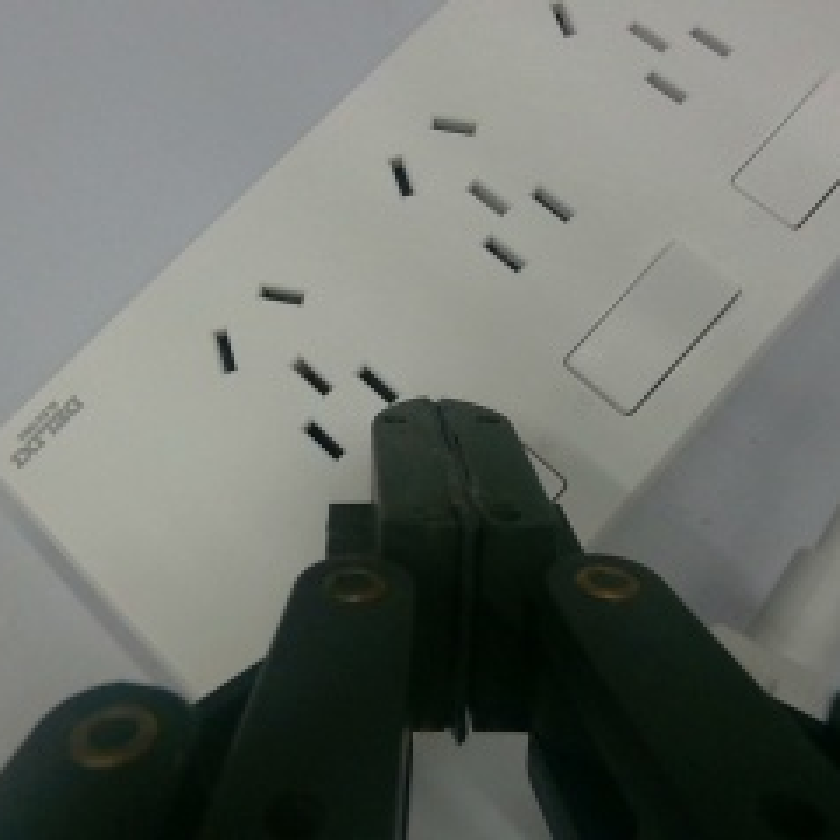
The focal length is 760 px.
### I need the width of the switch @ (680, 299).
It measures about 1.4 centimetres.

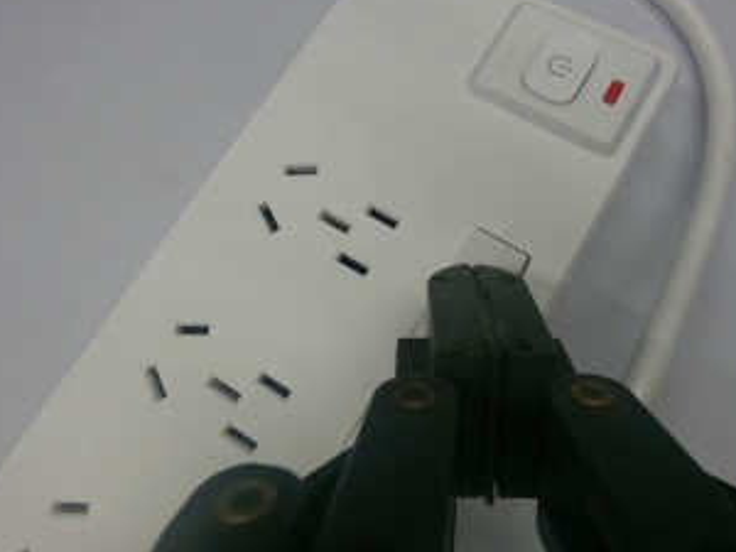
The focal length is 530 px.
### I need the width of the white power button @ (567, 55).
It measures about 1.3 centimetres.

